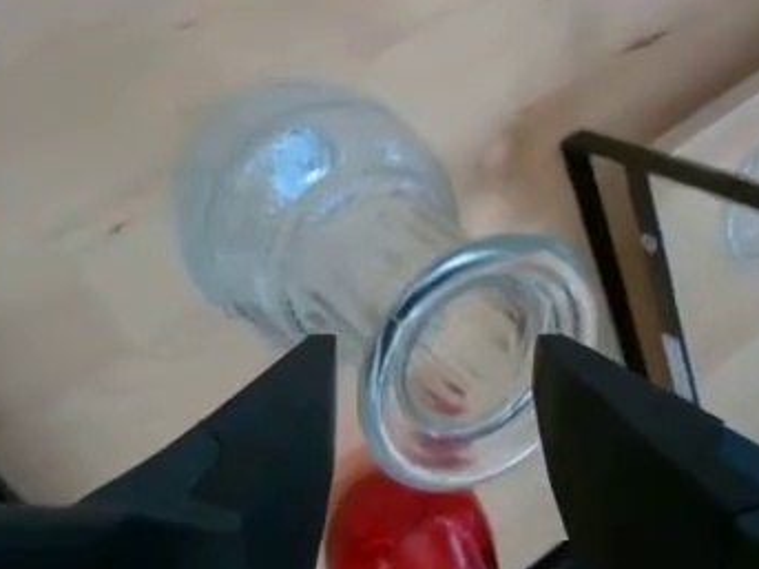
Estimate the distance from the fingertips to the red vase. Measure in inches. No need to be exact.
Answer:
Distance is 8 inches.
